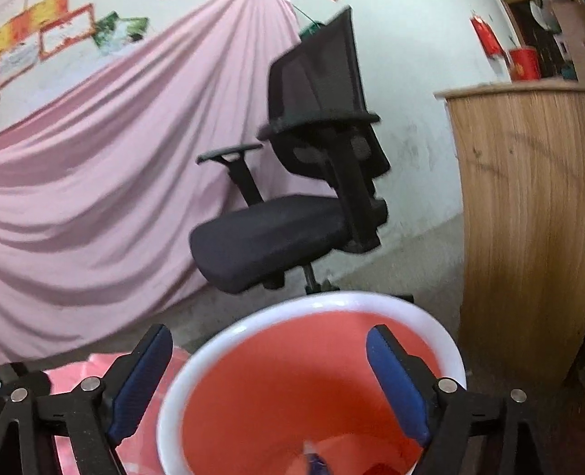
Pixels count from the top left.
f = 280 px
Measured point to point, the surface at (142,329) and the surface at (188,262) are 41.2cm apart.
The surface at (142,329) lies at roughly 103.8cm from the camera.
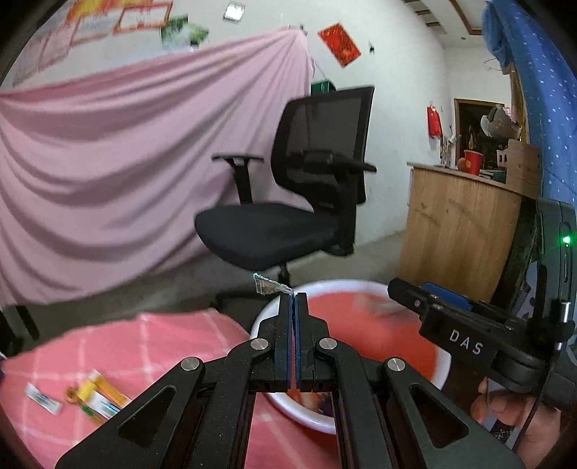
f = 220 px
Measured point to point, the surface at (373,141) and the surface at (231,373) are 180.0cm apart.
The surface at (211,162) lies at roughly 89.4cm from the camera.
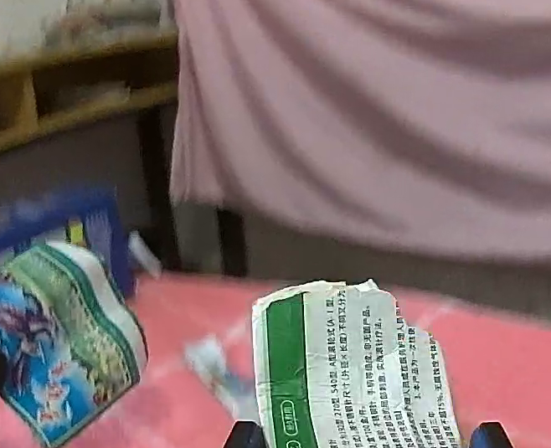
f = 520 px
Measured point to point, the surface at (72,367) and the surface at (15,94) are 91.0cm apart.
The surface at (522,289) lies at roughly 104.3cm from the camera.
